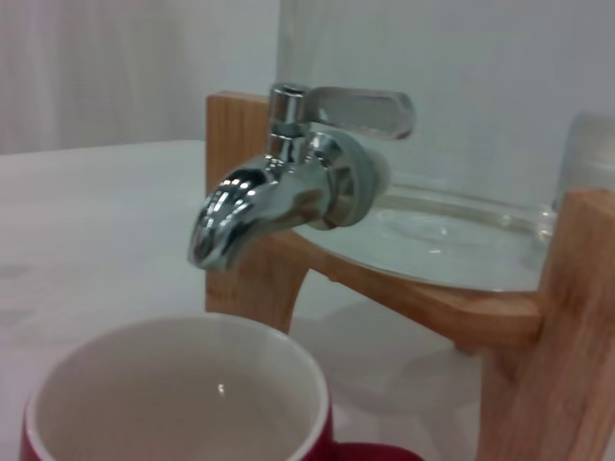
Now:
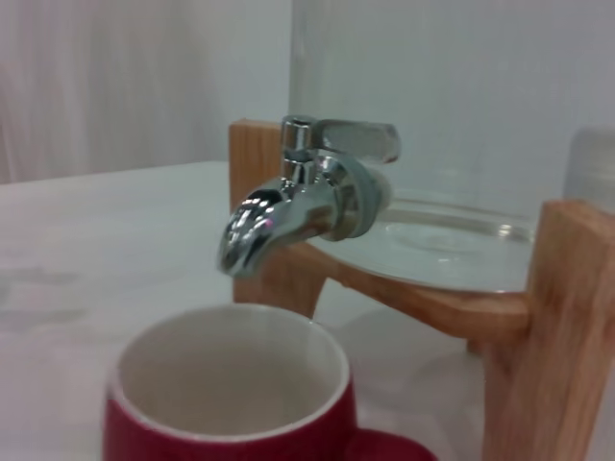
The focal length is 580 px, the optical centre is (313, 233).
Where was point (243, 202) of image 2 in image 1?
[221, 182]
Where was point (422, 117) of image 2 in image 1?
[430, 90]
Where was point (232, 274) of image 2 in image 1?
[205, 266]
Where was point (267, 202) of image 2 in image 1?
[249, 183]
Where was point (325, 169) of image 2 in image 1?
[316, 148]
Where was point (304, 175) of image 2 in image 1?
[293, 153]
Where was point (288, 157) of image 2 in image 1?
[276, 132]
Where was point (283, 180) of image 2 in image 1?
[269, 158]
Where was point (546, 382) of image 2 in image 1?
[558, 394]
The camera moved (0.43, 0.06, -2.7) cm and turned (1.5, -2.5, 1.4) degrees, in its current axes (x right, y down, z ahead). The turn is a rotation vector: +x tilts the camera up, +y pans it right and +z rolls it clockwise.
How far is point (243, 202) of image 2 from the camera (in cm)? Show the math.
Match in image 1: (221, 182)
Lens distortion: small
Without the rotation = (221, 182) rotated by (-1.5, 2.5, -1.4) degrees = (246, 199)
Disparity in x = 246 − 243 = 3 px, too small to triangulate
Estimated depth ≈ 20.9 cm
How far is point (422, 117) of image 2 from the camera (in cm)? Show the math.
Match in image 1: (430, 90)
Lens distortion: small
Without the rotation = (430, 90) rotated by (-1.5, 2.5, -1.4) degrees = (452, 102)
Disparity in x = 452 − 422 = 30 px
Pixels from centre = 452 − 313 = 139 px
Depth = (focal length × move right − pixels from centre × move ahead) / disparity = (580 × 0.43 − 139 × (-2.7)) / 30 = (249.4 − (-375.3)) / 30 = 624.7 / 30 = 20.8 cm
